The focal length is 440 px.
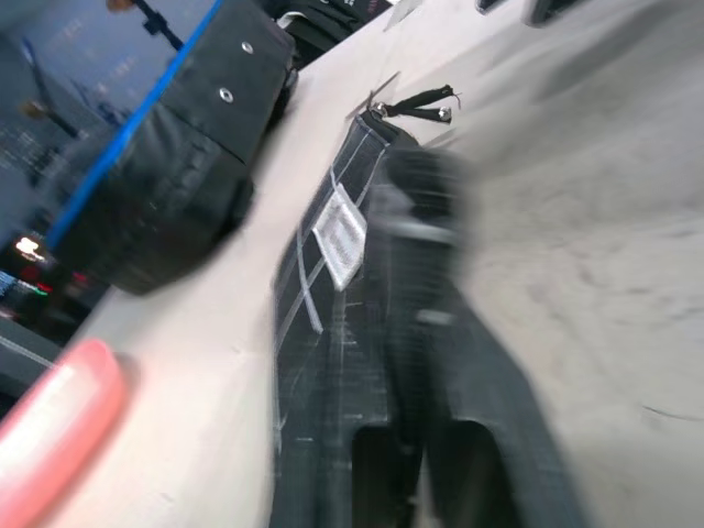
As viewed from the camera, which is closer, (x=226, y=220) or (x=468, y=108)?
(x=468, y=108)

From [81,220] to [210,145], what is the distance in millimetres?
129

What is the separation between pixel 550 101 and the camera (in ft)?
0.72

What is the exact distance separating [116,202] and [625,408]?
36.9 centimetres

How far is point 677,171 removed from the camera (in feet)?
0.48

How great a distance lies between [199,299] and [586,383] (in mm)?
312

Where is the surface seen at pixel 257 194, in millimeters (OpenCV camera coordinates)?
(-98, -77, 450)

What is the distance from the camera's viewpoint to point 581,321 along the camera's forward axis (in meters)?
0.13

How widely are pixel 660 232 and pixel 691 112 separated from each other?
2.30 inches

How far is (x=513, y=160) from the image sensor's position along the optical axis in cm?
20.9

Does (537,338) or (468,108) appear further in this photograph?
(468,108)

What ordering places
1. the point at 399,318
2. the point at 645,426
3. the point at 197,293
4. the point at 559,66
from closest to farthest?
the point at 399,318 < the point at 645,426 < the point at 559,66 < the point at 197,293

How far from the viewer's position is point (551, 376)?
0.13 metres

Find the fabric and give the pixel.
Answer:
(329, 319)

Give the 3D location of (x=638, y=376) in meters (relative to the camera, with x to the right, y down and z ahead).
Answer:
(0.076, 0.029, 0.114)

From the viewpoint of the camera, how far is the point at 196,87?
1.328 ft

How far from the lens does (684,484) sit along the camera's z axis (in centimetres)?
9.5

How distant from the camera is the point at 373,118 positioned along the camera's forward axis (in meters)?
0.18
